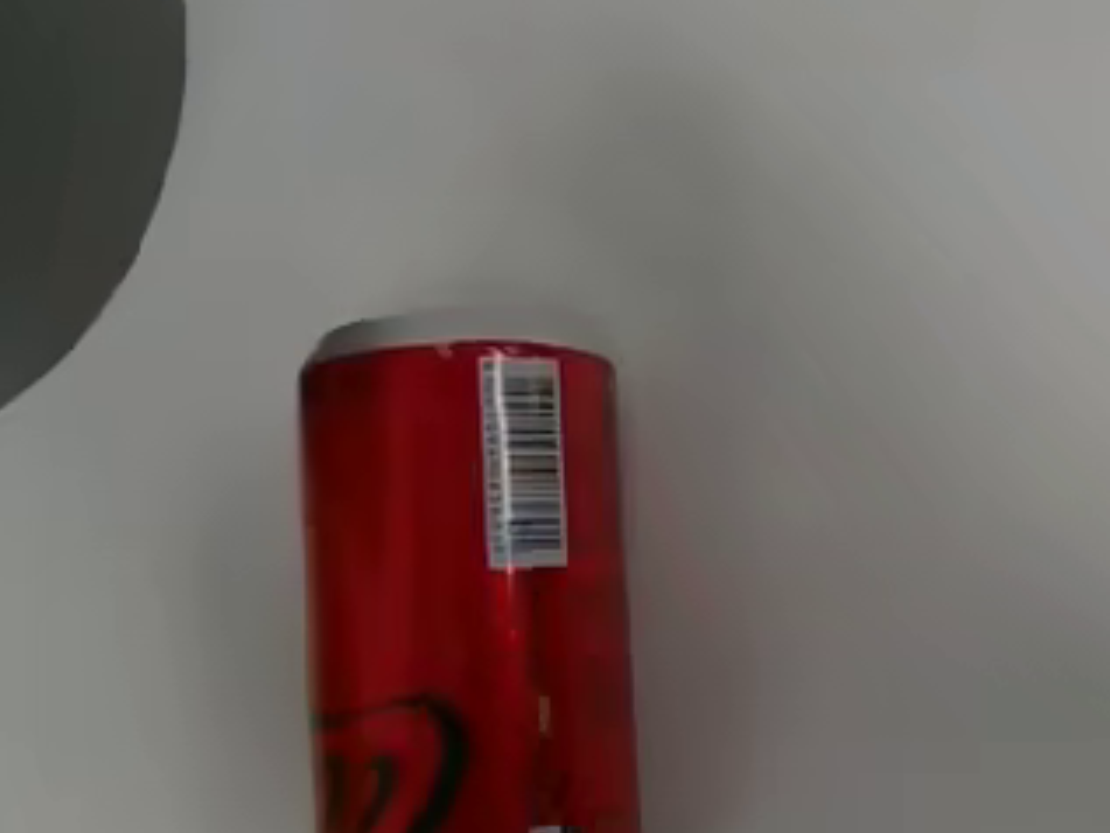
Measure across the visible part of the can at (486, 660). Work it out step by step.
True size ≈ 5.0 cm
Edge pixels: (311, 668), (633, 655)
Size in pixels = √((633 − 311)² + (668 − 655)²) = 322 px
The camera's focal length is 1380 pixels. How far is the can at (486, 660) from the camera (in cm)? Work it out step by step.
Distance from the camera = focal length × true size ÷ size in pixels = 1380 × 5.0 ÷ 322 = 21.4 cm
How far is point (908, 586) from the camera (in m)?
0.235
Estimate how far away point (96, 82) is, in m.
0.250
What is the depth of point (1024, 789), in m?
0.228
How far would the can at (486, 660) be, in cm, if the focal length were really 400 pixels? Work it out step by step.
Distance from the camera = focal length × true size ÷ size in pixels = 400 × 5.0 ÷ 322 = 6.2 cm
